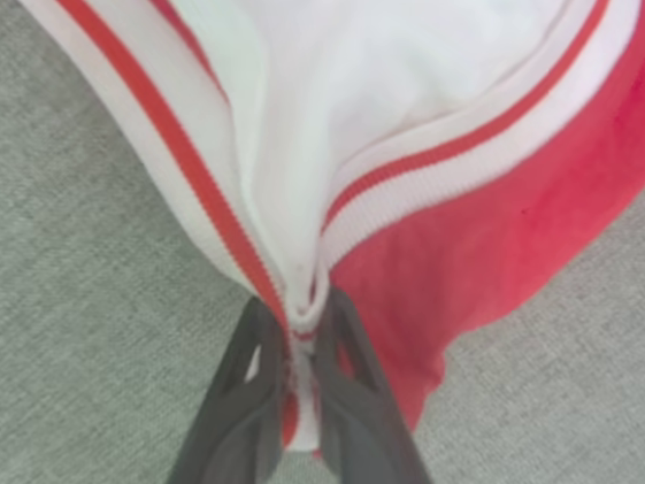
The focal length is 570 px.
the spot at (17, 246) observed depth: 0.118 meters.
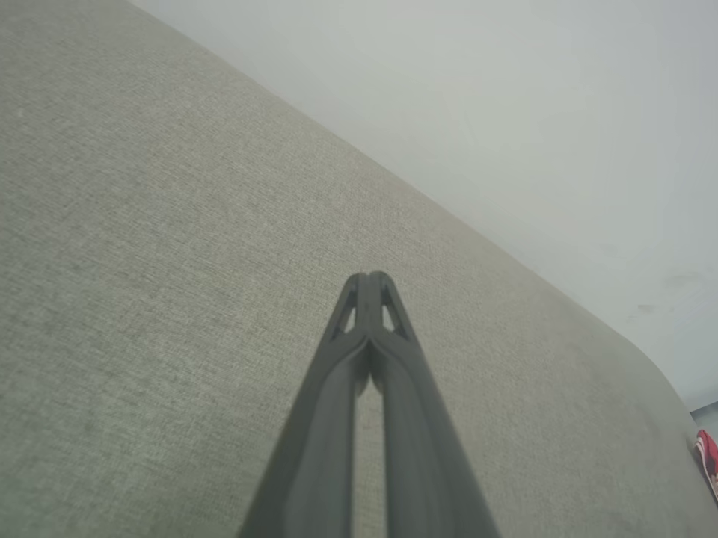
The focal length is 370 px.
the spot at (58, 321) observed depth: 0.162 meters.
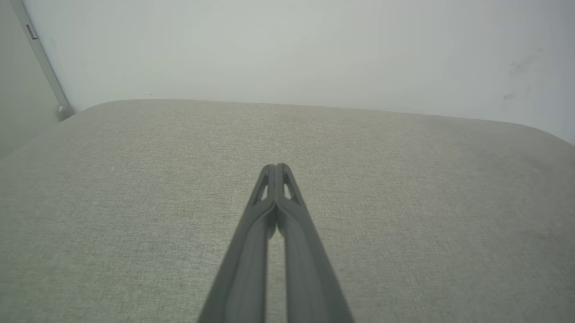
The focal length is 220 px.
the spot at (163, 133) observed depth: 0.335 meters.
